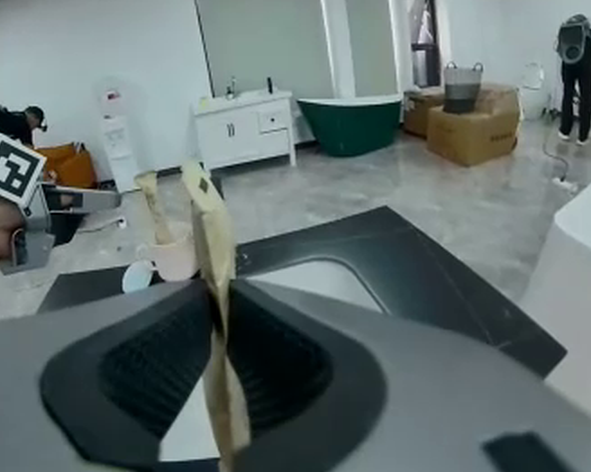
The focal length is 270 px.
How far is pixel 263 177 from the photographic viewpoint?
2.675 m

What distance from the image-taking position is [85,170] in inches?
94.63

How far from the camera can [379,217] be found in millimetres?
645

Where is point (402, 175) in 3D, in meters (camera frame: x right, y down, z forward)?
(0.980, -0.500, 2.450)

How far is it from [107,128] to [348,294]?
2.833 m

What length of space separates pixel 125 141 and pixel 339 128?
2267 millimetres

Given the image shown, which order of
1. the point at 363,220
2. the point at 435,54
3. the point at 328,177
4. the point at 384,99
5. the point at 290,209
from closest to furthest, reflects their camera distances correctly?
the point at 363,220 < the point at 290,209 < the point at 328,177 < the point at 384,99 < the point at 435,54

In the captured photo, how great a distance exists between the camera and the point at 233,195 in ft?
7.887

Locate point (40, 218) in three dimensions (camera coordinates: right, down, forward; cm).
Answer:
(-28.9, 0.1, 23.2)

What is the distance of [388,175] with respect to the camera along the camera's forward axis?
2.489 meters

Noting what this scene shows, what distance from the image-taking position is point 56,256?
5.502 feet

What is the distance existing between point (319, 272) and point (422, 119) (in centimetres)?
315.4

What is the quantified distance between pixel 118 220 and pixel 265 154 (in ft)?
5.201

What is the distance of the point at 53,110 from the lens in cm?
205.4

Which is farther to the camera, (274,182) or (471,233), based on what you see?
(274,182)

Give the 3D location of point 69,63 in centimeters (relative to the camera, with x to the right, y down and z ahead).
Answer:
(-242.2, -175.4, 185.7)

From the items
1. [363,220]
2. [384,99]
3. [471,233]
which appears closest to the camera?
[363,220]

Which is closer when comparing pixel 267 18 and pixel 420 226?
pixel 420 226

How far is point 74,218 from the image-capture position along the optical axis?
0.300 meters

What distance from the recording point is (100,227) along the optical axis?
6.681ft

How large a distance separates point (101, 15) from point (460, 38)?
15.638 ft

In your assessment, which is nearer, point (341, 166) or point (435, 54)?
point (341, 166)

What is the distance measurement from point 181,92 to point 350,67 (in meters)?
2.079
